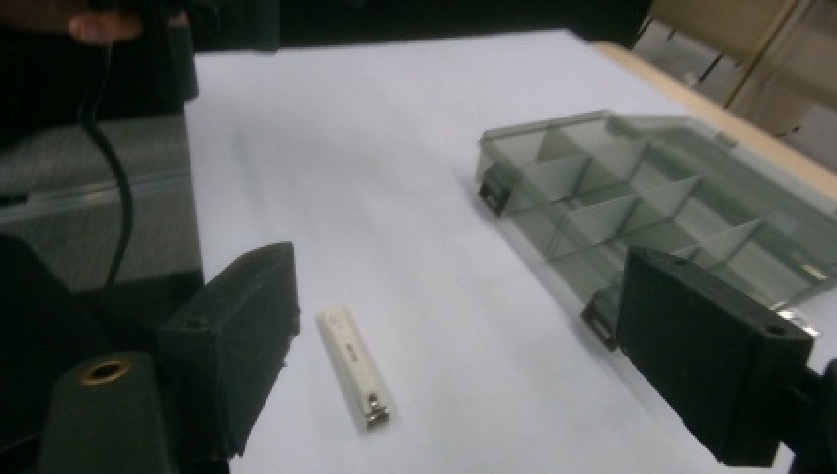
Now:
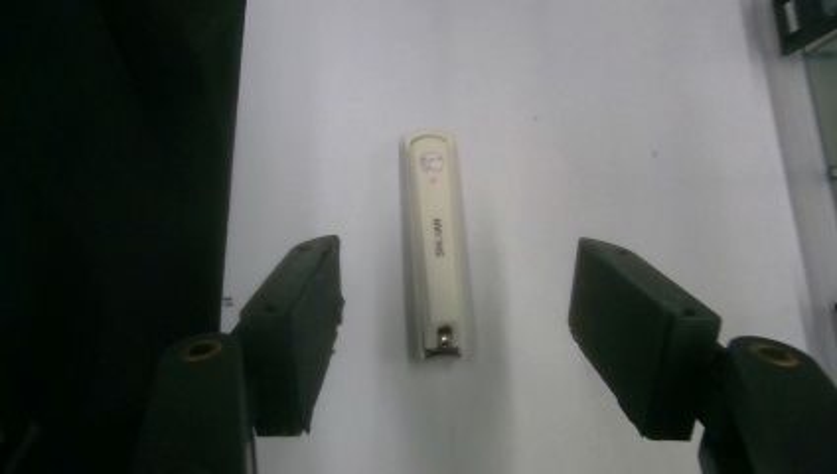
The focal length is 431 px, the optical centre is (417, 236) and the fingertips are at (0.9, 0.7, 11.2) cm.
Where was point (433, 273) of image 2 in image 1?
[354, 369]
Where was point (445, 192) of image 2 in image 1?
[348, 329]
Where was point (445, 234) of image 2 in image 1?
[355, 350]
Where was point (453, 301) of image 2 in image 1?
[372, 382]
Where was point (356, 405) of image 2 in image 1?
out of view
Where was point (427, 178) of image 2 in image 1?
[335, 327]
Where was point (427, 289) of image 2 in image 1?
[353, 378]
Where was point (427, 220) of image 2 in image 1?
[342, 345]
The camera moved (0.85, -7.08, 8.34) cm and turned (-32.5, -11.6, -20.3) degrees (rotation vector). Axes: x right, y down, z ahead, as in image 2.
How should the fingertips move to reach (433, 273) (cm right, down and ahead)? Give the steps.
Match in image 1: (354, 369)
Lens distortion: small
With the camera's turn undone = (354, 369) rotated by (32.5, 11.6, 20.3) degrees = (445, 108)
Disparity in y = 108 - 273 = -165 px
Pixels from centre = 108 - 236 = -128 px
Depth = (focal length * move down - pixels from centre * move ahead) / disparity = (431 * (-7.08) - (-128) * 8.34) / (-165) = (-3051.48 - (-1067.52)) / (-165) = -1983.96 / (-165) = 12.0 cm
Right of the camera = (x - centre x) * depth / focal length = (433 - 417) * 12.0 / 431 = 0.4 cm
Down from the camera = (y - centre y) * depth / focal length = (273 - 236) * 12.0 / 431 = 1.0 cm
From the fingertips = (right, down, depth) - fingertips = (0.4, 1.0, 12.0) - (0.9, 0.7, 11.2) = (-0.5, 0.3, 0.8) cm
Is that point where the fingertips would close? maybe
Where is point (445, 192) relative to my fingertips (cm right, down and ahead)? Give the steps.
Match in image 1: (348, 329)
Lens distortion: small
With the camera's turn undone = (348, 329) rotated by (32.5, 11.6, 20.3) degrees = (452, 66)
Disparity in y = 66 - 192 = -126 px
Pixels from centre = 66 - 236 = -170 px
Depth = (focal length * move down - pixels from centre * move ahead) / disparity = (431 * (-7.08) - (-170) * 8.34) / (-126) = (-3051.48 - (-1417.8)) / (-126) = -1633.68 / (-126) = 13.0 cm
Right of the camera = (x - centre x) * depth / focal length = (445 - 417) * 13.0 / 431 = 0.8 cm
Down from the camera = (y - centre y) * depth / focal length = (192 - 236) * 13.0 / 431 = -1.3 cm
From the fingertips = (right, down, depth) - fingertips = (0.8, -1.3, 13.0) - (0.9, 0.7, 11.2) = (-0.1, -2.0, 1.8) cm
Is that point where the fingertips would close? no
